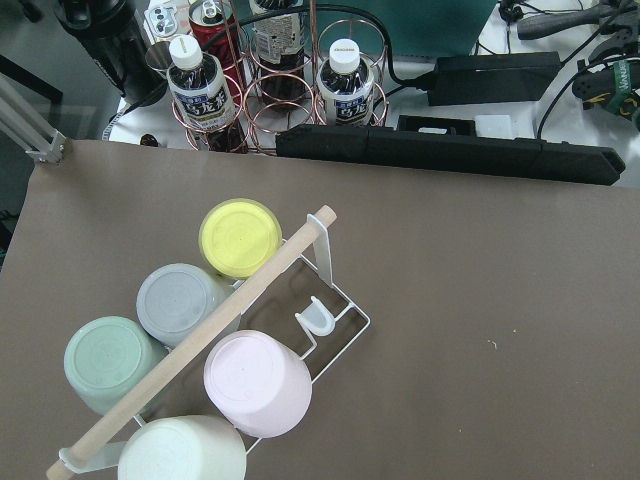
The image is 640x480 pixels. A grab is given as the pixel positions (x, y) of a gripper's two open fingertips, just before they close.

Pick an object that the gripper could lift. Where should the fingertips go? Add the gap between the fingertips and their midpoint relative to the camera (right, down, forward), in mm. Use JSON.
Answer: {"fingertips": [[298, 344], [337, 306]], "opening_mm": 42, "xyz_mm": [-2, 63, 356]}

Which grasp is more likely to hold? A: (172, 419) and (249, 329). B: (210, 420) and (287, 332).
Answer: B

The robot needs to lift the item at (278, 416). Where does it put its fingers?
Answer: [[218, 426], [298, 344]]

